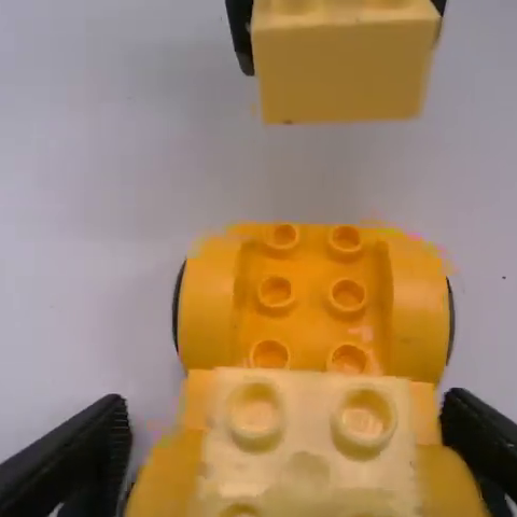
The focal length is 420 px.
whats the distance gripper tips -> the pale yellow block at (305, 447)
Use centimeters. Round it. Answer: 3 cm.
